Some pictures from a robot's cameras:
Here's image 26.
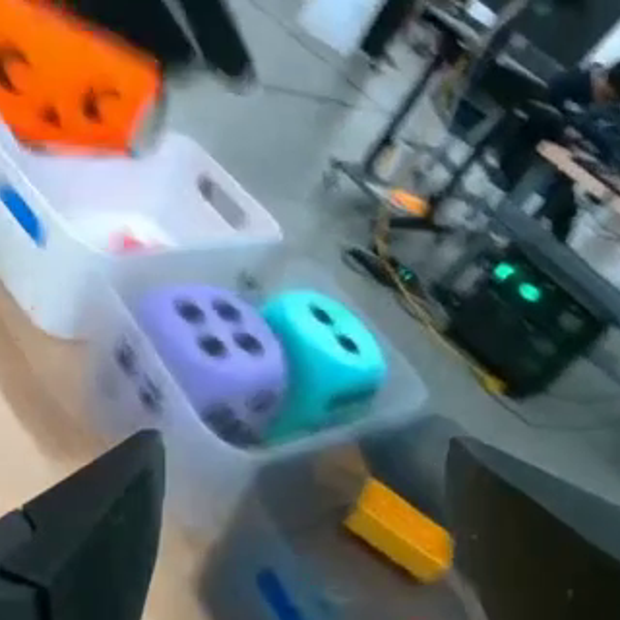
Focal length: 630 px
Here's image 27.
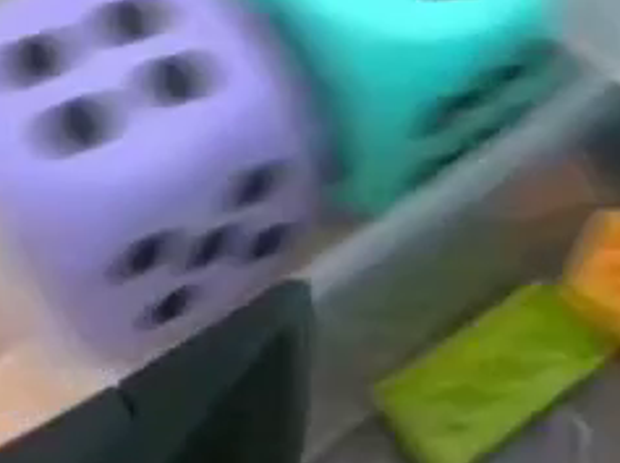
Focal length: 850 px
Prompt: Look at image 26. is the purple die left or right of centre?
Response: Left.

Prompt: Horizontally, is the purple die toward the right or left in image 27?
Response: Left.

